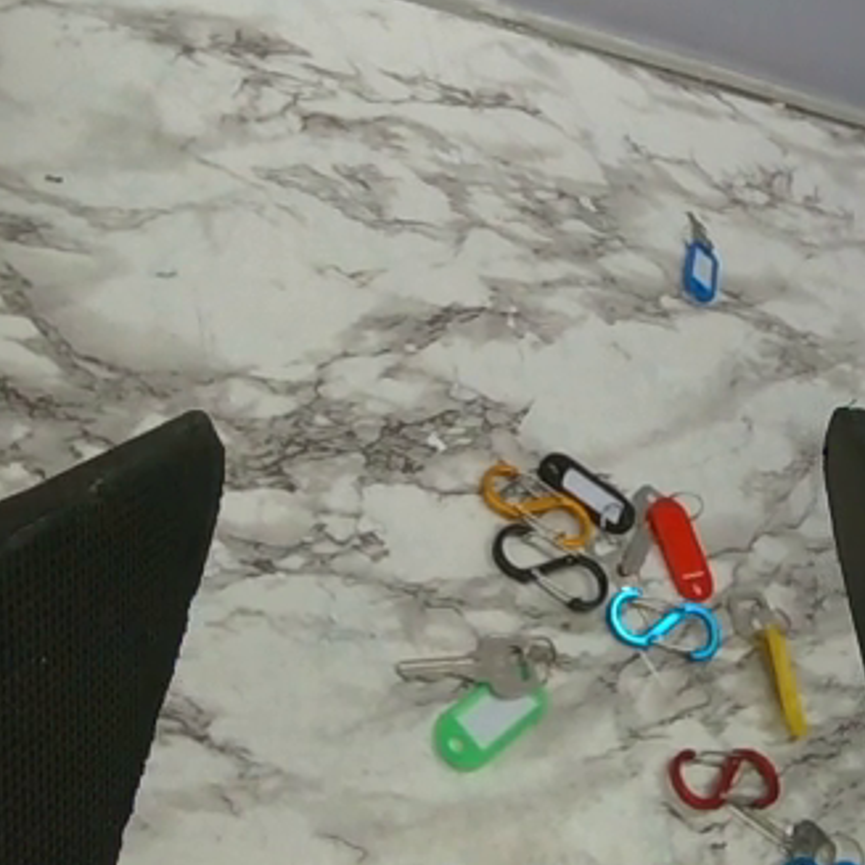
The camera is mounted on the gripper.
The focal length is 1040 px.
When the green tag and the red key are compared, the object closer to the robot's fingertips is the green tag.
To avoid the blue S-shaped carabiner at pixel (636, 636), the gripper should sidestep left.
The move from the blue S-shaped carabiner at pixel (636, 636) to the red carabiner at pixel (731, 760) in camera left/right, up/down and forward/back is 3.7 cm to the right, 4.5 cm down and 1.3 cm back.
